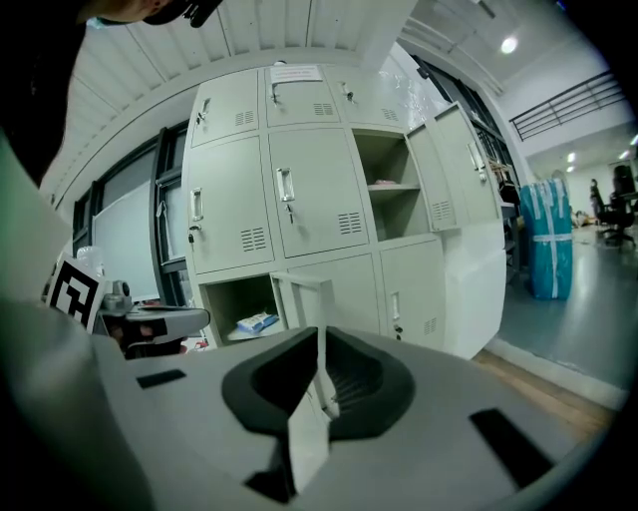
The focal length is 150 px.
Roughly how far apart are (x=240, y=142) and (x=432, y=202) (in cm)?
71.6

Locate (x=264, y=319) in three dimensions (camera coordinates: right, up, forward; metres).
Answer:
(-0.196, -0.239, 0.500)

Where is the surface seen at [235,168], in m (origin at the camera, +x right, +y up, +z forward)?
(-0.259, 0.267, 0.397)

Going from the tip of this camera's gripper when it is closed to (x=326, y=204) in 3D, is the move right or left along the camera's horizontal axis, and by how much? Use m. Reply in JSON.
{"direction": "right", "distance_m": 0.030}

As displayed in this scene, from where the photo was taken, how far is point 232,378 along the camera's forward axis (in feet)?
0.134

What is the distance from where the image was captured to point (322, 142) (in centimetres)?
43.0

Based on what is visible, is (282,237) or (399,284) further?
(399,284)

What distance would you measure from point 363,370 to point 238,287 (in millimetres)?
831

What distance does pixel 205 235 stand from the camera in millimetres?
390

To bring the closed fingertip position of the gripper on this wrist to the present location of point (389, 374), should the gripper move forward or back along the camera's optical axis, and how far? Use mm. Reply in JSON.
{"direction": "back", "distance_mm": 61}

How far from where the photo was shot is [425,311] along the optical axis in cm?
49.2

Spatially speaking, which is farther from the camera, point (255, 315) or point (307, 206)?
point (255, 315)

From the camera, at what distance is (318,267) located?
1.429 ft

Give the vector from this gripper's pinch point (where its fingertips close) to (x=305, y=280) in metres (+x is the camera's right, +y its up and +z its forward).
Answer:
(-0.015, 0.008, 0.139)

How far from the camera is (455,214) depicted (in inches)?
16.13

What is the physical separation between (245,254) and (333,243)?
25.8cm

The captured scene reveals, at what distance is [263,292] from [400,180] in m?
0.935

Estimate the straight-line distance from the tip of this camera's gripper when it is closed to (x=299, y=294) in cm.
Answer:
19.6

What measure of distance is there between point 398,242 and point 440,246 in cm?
21.1

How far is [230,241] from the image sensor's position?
401 mm

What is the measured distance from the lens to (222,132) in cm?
38.4

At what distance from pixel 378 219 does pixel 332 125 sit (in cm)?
57.1

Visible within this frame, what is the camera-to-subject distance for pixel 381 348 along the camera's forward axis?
0.065 meters

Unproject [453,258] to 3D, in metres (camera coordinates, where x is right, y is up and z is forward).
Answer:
(0.534, -0.021, 0.481)

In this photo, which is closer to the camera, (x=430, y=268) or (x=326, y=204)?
(x=326, y=204)
